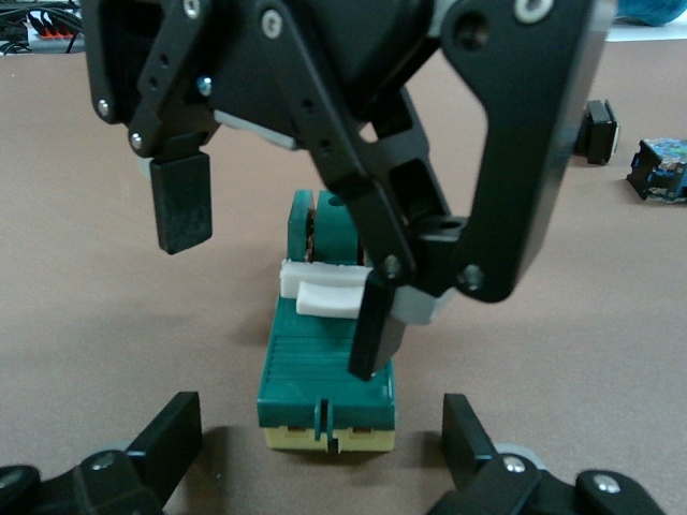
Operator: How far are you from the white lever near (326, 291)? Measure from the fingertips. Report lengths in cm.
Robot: ~5.6 centimetres
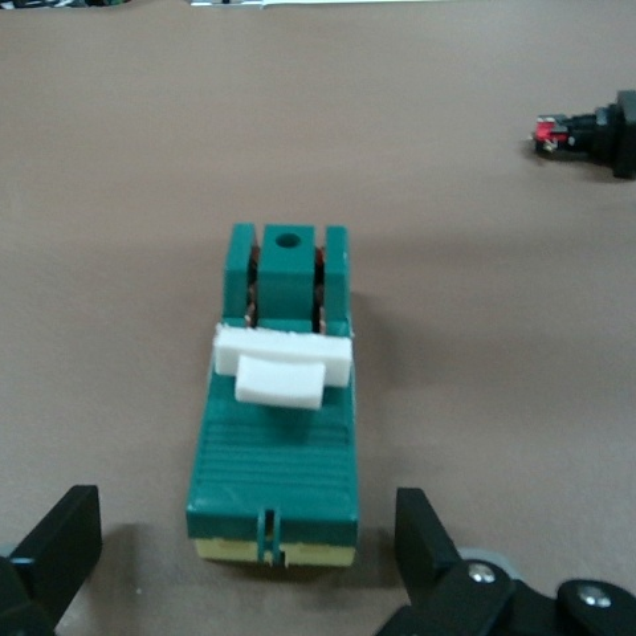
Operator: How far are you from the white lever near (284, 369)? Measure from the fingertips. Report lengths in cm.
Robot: ~5.7 centimetres
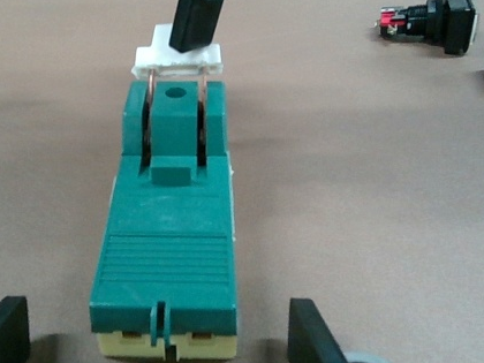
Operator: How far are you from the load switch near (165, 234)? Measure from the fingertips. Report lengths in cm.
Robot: ~4.0 centimetres
